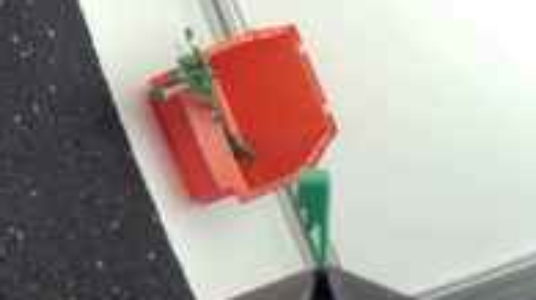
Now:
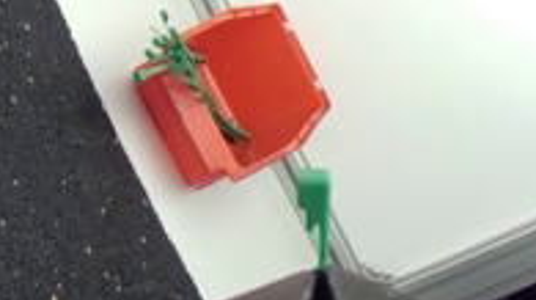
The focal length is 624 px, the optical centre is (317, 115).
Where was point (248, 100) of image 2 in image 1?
[257, 118]
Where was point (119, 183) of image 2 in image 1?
[132, 197]
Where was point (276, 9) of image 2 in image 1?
[292, 31]
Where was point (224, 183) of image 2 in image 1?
[230, 201]
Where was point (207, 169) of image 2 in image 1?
[216, 187]
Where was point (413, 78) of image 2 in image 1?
[419, 109]
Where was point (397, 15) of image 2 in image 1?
[408, 45]
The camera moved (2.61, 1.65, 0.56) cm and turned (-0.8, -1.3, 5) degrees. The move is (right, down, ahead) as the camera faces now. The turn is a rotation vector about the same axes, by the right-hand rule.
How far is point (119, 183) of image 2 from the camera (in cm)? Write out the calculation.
Same point in image 1: (132, 197)
Lens distortion: too large to triangulate
Depth ≈ 47.7 cm
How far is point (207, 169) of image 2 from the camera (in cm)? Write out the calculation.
Same point in image 1: (216, 187)
Lens distortion: small
With the camera's turn undone = (216, 187) rotated by (0.8, 1.3, -5) degrees = (237, 186)
Parallax in x = 237 − 207 = 30 px
Pixels from centre = 237 − 317 = -80 px
Depth = (focal length × move right − pixels from centre × move ahead) ÷ parallax = (624 × 2.61 − (-80) × 0.56) ÷ 30 = (1628.64 − (-44.8)) ÷ 30 = 1673.44 ÷ 30 = 55.8 cm
